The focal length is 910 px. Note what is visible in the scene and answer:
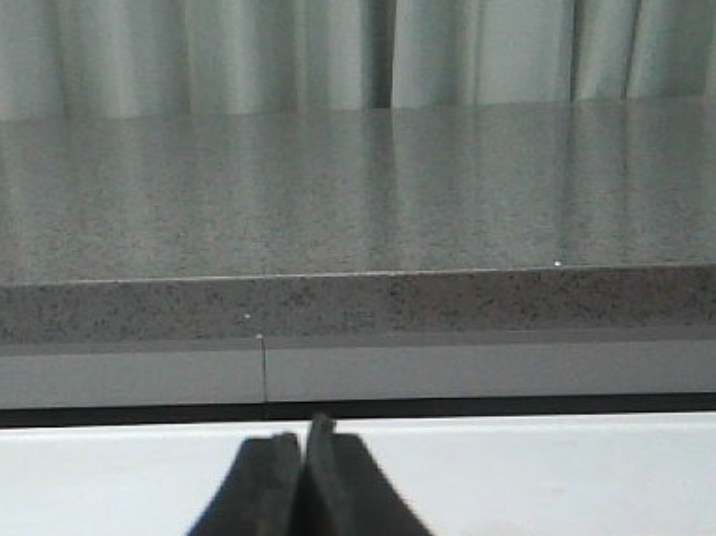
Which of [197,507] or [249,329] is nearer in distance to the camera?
[197,507]

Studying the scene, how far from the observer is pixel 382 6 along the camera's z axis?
1104mm

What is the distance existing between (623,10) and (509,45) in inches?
5.25

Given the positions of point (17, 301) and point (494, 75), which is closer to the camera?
point (17, 301)

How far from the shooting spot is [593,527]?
46.2cm

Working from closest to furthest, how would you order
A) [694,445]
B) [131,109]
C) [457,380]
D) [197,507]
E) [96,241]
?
[197,507], [694,445], [457,380], [96,241], [131,109]

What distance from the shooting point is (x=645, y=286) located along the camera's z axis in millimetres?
541

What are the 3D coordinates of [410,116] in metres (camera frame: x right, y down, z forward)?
(0.060, -0.174, 1.062)

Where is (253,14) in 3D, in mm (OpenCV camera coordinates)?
(-124, -300, 1085)

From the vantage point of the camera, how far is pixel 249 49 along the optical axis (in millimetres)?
1096

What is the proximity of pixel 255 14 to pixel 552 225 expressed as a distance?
1.948 feet

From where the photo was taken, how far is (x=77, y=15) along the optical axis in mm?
1105

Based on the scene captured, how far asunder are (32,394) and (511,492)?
0.984 feet

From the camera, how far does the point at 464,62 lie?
3.741 ft

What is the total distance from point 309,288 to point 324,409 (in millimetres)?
88

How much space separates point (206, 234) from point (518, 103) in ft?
1.958

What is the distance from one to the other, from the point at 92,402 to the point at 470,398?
23.9 centimetres

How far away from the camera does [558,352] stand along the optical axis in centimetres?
56.4

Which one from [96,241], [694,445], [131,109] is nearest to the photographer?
[694,445]

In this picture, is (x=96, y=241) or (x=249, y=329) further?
(x=96, y=241)

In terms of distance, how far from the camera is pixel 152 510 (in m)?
0.477

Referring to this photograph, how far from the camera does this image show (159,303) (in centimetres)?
54.0

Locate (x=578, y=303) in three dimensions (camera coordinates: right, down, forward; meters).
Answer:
(0.128, 0.021, 0.544)
